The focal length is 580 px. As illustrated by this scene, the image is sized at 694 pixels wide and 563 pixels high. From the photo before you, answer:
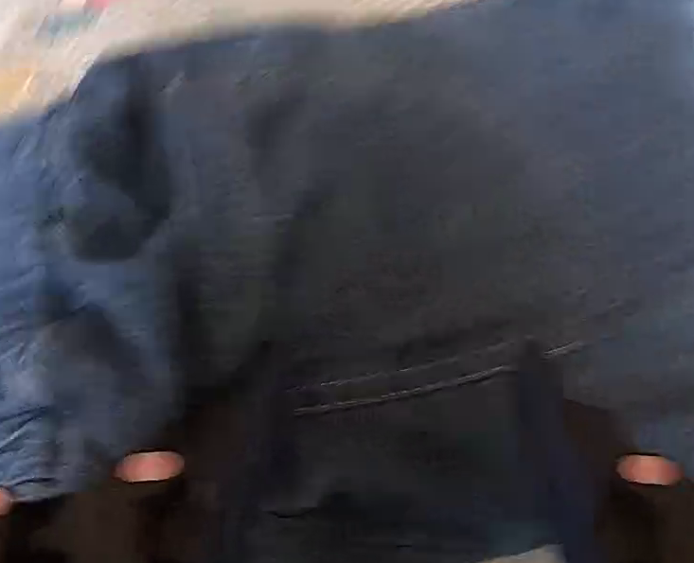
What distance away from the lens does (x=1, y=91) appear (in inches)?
7.78

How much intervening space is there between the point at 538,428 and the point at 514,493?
2.24 inches

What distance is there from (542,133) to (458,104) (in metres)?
0.029

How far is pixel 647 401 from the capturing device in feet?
0.495

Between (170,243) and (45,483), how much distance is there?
2.71 inches

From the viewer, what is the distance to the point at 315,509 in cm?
13.4

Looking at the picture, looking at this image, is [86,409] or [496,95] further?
[496,95]

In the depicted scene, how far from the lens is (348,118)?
6.43 inches

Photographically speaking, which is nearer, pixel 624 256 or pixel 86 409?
pixel 86 409

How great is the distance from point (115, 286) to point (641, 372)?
14.5 centimetres

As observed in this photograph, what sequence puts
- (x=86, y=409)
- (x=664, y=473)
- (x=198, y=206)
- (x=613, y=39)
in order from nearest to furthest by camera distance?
(x=664, y=473) → (x=86, y=409) → (x=198, y=206) → (x=613, y=39)

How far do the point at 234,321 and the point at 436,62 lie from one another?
0.109 metres

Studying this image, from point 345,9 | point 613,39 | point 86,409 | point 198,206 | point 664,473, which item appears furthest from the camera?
point 345,9

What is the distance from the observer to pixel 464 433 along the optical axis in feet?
0.464

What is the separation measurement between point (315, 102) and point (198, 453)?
0.371ft

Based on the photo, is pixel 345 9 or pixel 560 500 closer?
pixel 560 500

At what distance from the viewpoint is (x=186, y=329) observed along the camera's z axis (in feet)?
0.459

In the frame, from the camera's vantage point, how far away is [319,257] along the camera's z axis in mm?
149

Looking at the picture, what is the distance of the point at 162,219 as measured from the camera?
15.1cm

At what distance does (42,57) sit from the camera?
21.0 centimetres

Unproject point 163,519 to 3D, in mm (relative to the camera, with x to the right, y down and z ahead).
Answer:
(-25, 32, 71)

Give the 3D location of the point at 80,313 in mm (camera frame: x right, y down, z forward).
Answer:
(-67, 9, 136)

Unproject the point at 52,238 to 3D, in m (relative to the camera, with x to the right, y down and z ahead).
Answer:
(-0.078, -0.009, 0.141)
